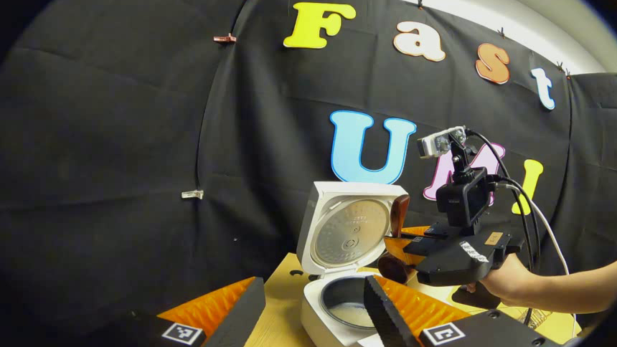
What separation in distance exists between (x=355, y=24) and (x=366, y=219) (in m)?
0.90

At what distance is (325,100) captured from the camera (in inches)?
33.04

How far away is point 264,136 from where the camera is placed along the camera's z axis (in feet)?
2.83

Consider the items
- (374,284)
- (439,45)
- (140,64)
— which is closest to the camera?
(374,284)

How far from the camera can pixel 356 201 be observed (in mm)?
435

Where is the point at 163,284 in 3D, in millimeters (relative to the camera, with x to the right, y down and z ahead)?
(-574, 497, 669)

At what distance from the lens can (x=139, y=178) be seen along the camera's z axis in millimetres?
579

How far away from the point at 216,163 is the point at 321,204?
25.02 inches

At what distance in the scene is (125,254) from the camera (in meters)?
0.52

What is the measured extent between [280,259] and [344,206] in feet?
2.18

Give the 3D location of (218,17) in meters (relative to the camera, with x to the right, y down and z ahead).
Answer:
(-0.383, -0.752, 0.702)

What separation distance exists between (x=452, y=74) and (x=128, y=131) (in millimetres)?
1209

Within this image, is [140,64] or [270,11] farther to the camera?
[270,11]

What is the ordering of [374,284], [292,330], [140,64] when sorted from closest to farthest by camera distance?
[374,284] → [292,330] → [140,64]

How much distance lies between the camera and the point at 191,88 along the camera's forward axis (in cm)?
72.5

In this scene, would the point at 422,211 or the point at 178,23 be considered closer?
the point at 178,23

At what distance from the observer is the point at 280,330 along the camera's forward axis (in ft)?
1.38

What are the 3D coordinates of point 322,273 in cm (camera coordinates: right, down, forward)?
(3.2, 26.5, 48.8)

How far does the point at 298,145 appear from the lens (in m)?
0.87

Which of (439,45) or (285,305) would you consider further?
(439,45)

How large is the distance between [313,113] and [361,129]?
0.19 m

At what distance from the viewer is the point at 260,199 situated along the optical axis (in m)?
0.92

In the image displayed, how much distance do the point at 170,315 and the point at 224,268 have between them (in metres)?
1.02
